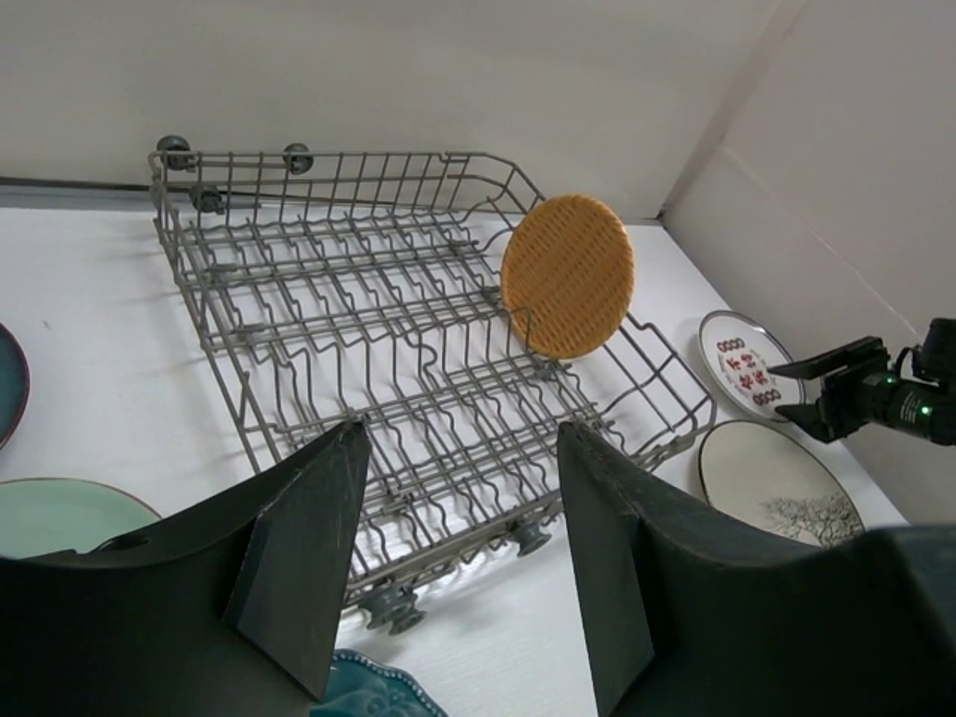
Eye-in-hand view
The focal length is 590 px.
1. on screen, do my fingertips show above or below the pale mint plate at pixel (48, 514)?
Above
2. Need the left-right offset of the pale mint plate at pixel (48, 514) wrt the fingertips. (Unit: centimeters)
Left by 28.5 cm
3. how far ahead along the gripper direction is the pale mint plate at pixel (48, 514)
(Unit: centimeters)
Roughly 8.7 cm
